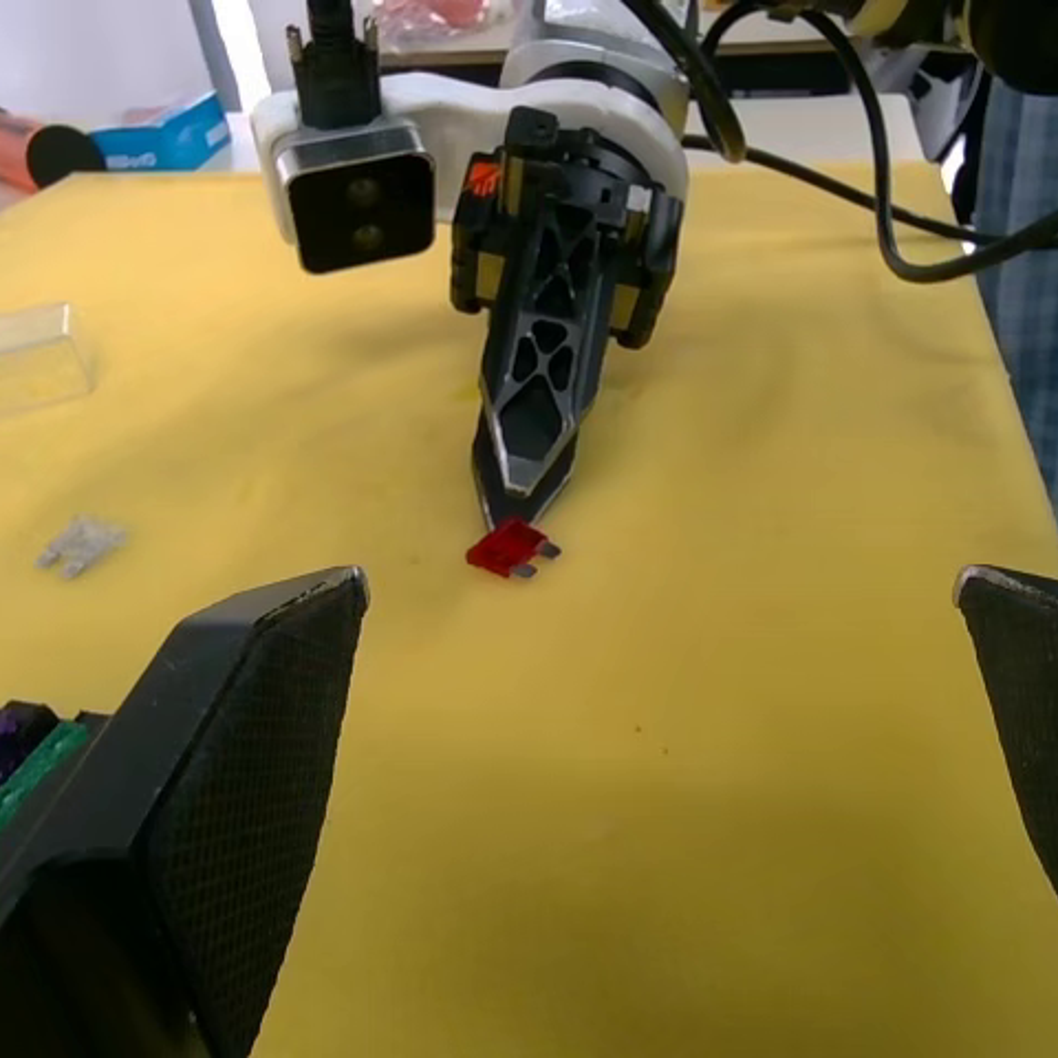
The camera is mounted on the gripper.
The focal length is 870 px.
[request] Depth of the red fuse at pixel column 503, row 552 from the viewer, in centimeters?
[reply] approximately 22.0 centimeters
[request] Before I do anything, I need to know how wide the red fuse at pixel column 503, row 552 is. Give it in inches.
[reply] approximately 0.6 inches
